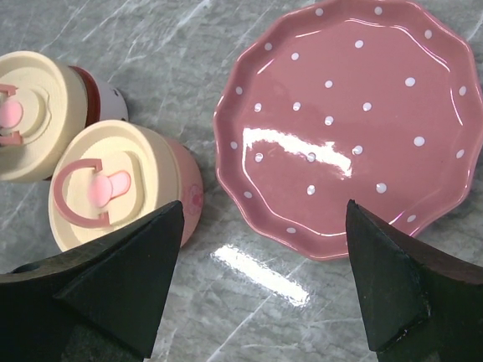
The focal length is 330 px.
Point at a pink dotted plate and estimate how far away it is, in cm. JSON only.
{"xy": [354, 101], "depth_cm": 24.7}
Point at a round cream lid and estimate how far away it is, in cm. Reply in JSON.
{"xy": [43, 101], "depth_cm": 28.0}
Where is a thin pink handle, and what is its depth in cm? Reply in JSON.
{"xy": [75, 219], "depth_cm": 24.8}
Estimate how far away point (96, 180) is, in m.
0.26
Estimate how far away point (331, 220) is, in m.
0.24
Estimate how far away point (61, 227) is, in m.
0.26
